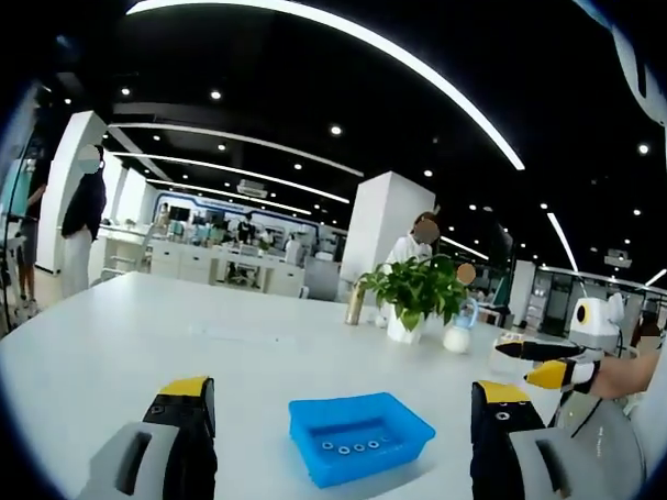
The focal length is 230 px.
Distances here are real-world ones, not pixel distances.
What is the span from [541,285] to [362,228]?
4755 millimetres

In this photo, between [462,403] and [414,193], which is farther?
[414,193]

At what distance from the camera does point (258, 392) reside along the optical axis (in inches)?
12.87

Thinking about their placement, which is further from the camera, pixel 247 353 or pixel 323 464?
pixel 247 353

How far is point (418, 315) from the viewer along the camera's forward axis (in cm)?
69.0

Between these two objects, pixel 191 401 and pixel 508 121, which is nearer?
pixel 191 401

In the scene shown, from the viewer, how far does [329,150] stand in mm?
3259

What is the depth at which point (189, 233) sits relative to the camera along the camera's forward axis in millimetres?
4396

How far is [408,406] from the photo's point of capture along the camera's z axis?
0.355m

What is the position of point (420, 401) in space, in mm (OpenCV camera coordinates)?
(175, 307, 374)

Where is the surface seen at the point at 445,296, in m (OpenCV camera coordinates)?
(0.358, 0.143, 0.670)

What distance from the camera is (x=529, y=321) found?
3880 mm

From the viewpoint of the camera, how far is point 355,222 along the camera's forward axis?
372.5 cm

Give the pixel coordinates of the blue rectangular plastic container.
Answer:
[301,418]

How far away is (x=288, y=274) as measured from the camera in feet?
8.960

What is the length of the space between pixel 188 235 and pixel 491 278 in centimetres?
684.7

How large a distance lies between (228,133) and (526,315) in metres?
7.251

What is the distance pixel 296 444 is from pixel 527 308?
6.235 metres
